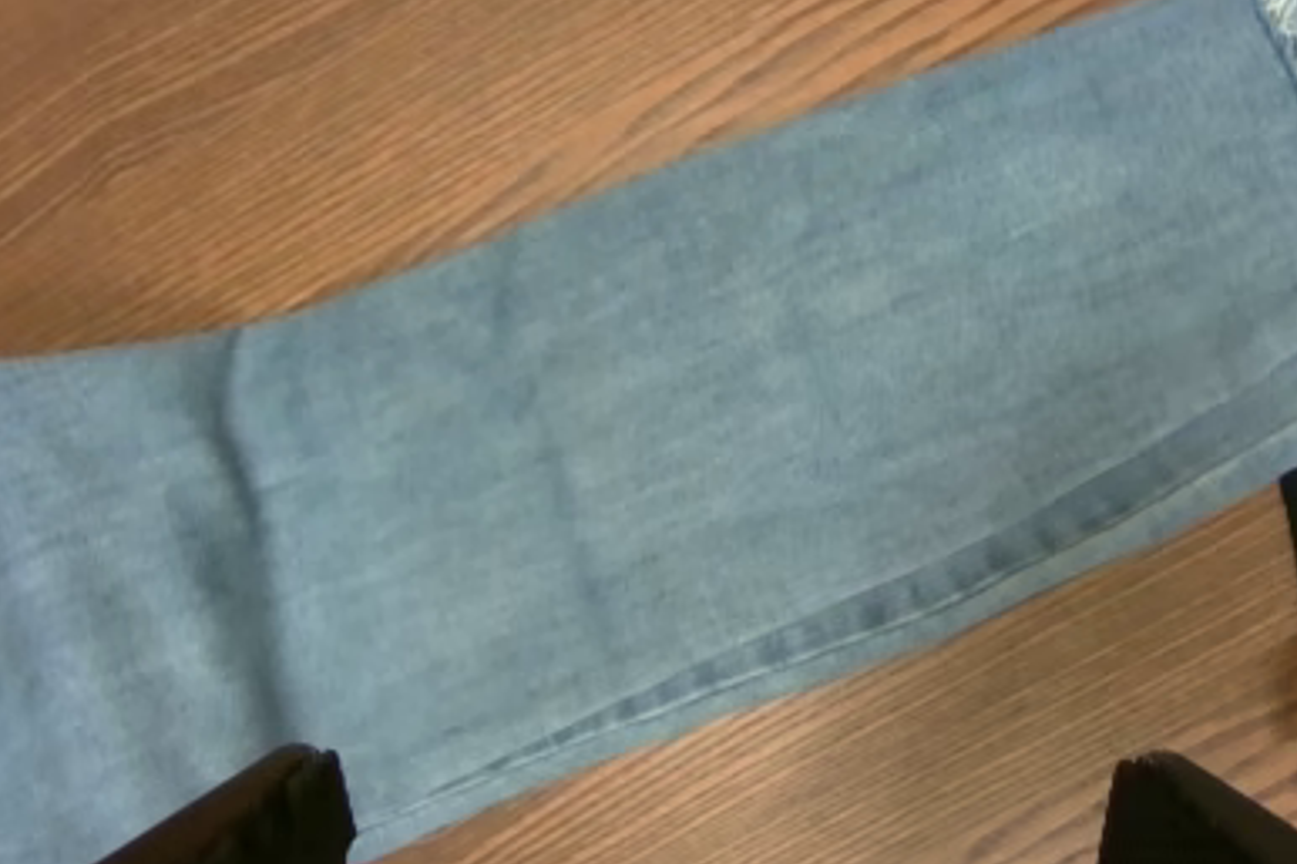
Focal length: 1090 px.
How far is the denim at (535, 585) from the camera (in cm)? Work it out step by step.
Real size ≈ 19.0 cm
Opposite edges: (434, 263), (591, 760)
Size in the image = sqrt((591 - 434)^2 + (760 - 263)^2) = 521 px
Distance = focal length * real size / size in the image = 1090 * 19.0 / 521 = 39.8 cm
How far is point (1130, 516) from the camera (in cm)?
36.9
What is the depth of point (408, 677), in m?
0.401
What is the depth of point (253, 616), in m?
0.411
